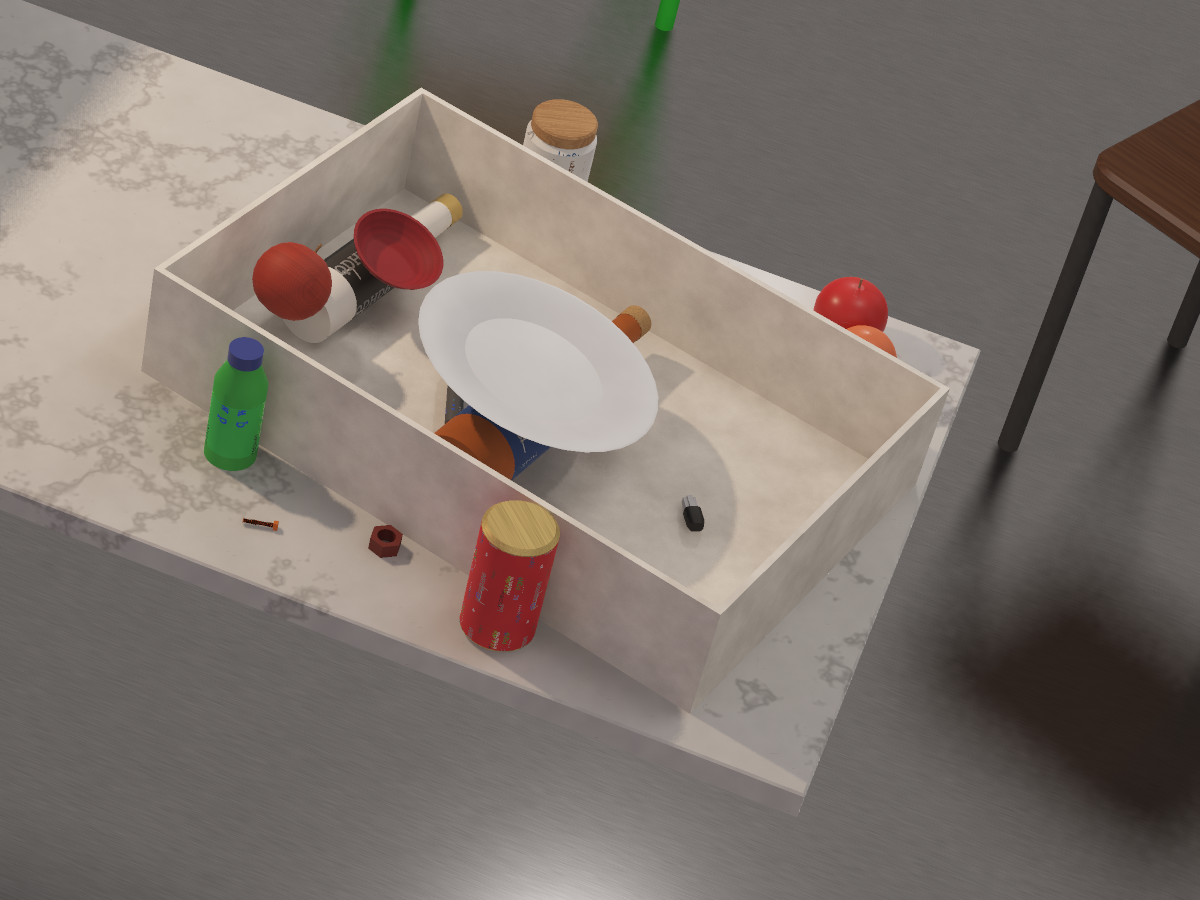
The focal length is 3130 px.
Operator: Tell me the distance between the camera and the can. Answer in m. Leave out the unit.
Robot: 2.58
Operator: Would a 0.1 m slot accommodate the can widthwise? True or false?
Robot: true
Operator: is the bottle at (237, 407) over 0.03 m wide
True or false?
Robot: true
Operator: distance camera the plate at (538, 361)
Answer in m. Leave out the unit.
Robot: 2.79
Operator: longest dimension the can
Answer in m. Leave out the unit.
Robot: 0.13
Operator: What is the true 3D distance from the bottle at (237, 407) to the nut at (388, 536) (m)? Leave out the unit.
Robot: 0.17
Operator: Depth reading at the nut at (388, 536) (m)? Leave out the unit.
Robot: 2.72
